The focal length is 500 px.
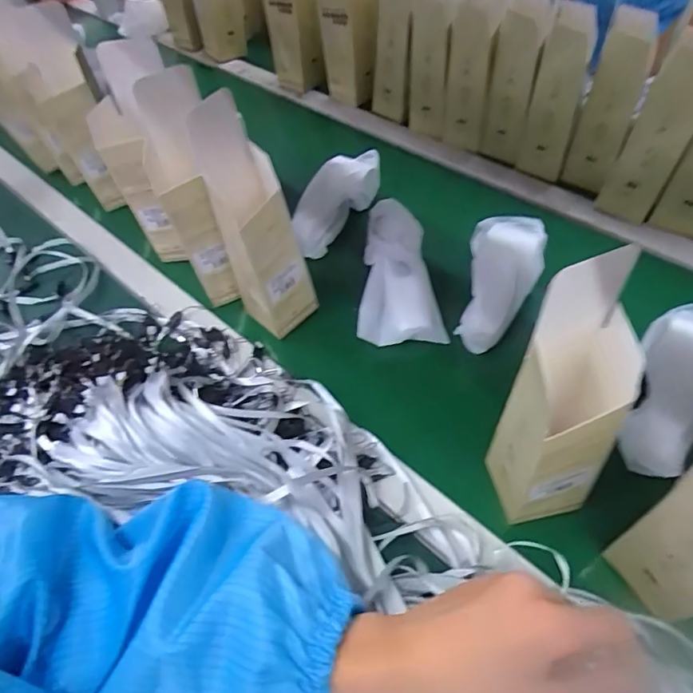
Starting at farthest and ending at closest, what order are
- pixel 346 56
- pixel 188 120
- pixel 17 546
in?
1. pixel 346 56
2. pixel 188 120
3. pixel 17 546

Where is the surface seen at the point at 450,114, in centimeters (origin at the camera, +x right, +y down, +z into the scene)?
(16.0, -35.7, 77.4)

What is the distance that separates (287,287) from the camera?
525 millimetres

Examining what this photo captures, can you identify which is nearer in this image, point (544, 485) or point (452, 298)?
point (544, 485)

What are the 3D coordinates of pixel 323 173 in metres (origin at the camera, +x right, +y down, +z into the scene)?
(-0.031, -0.233, 0.679)

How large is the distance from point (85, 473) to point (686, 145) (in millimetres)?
701

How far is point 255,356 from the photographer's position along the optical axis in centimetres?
53.7

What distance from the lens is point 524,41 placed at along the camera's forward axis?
675 millimetres

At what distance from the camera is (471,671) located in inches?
10.27

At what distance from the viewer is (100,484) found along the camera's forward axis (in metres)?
0.41

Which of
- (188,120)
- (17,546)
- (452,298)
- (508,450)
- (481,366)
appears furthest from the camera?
(452,298)

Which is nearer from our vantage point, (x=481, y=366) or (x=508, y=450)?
(x=508, y=450)

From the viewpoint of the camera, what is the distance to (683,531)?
1.010ft

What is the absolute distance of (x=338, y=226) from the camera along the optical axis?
0.66 m

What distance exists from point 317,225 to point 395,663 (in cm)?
47.7

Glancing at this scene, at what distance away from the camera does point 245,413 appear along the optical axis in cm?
44.8

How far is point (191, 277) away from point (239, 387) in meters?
0.36

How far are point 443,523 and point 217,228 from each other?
370 millimetres

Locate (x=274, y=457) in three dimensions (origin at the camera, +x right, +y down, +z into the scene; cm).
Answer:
(-6.3, 9.7, 43.9)

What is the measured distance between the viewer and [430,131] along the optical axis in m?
0.82

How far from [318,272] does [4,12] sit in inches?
22.79

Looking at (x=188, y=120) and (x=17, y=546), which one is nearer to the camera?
(x=17, y=546)

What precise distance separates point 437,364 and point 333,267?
7.93 inches
